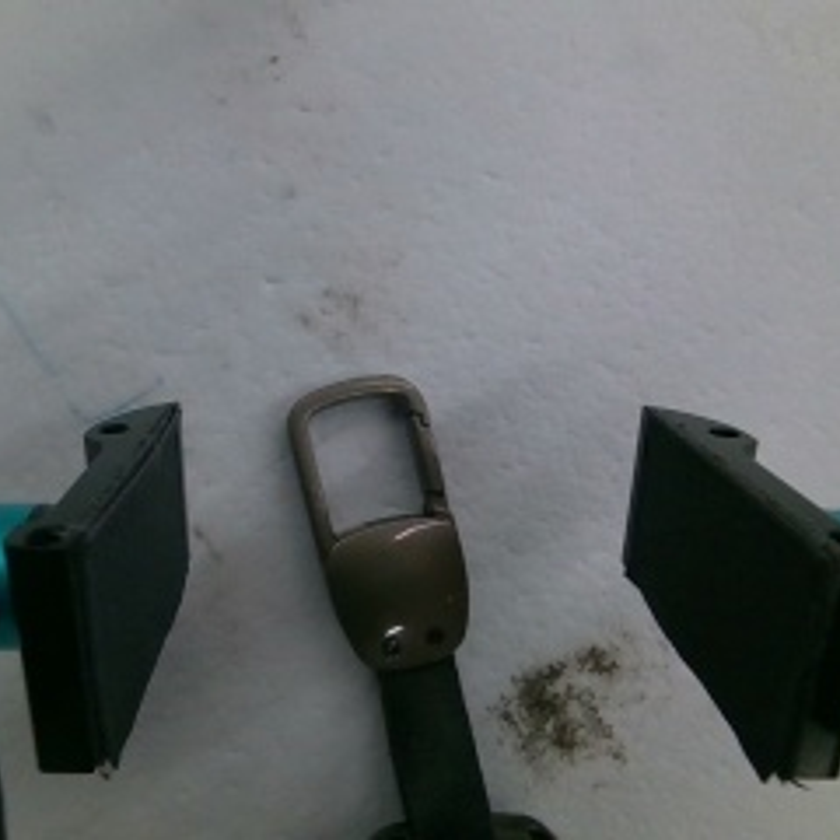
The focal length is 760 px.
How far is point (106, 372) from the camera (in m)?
0.115
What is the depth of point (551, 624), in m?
0.122
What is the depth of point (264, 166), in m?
0.118
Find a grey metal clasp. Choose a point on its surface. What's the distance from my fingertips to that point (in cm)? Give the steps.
Where the fingertips would meet: at (401, 470), depth ≈ 11.4 cm
Grey metal clasp: at (393, 561), depth ≈ 11.2 cm
Ahead = object depth − fingertip depth = 11.2 − 11.4 = -0.2 cm
Right of the fingertips ≈ -0.1 cm
Down from the fingertips ≈ 1.3 cm
Total distance = √(ahead² + right² + down²) = √((-0.2)² + (-0.1)² + 1.3²) = 1.3 cm
